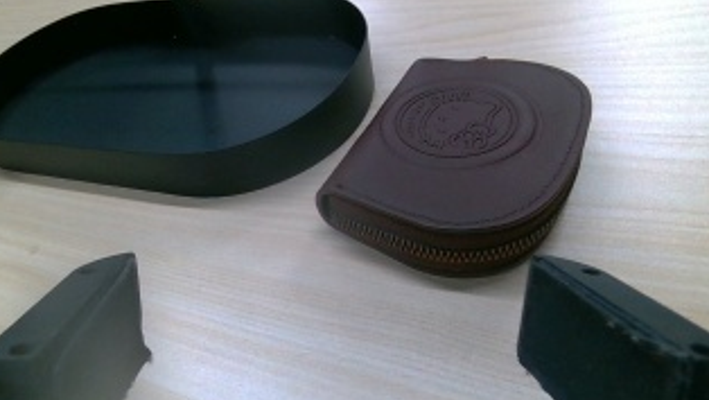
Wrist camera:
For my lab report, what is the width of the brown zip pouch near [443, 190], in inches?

I'd say 3.3 in.

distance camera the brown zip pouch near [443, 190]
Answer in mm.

Roughly 180 mm.

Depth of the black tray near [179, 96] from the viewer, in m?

Estimated at 0.321 m.

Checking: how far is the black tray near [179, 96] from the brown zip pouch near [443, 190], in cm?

Estimated: 20.5 cm.

